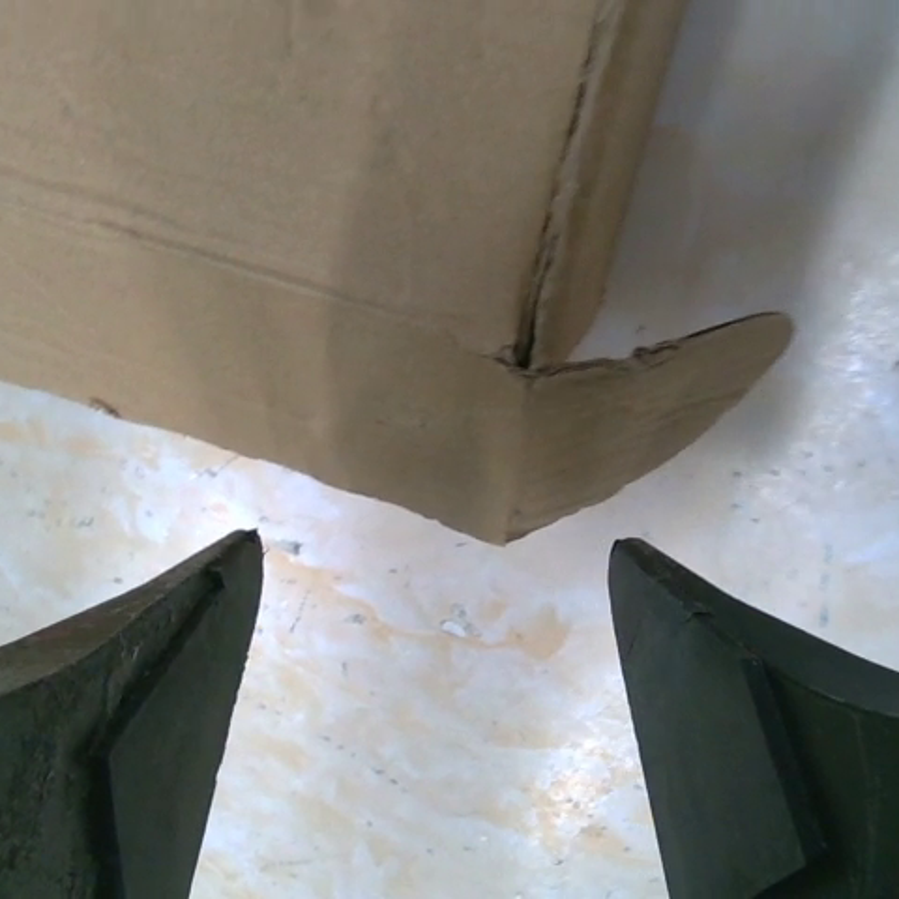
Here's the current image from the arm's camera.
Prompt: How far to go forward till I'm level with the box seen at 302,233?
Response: 2.0 cm

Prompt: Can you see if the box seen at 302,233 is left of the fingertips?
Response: yes

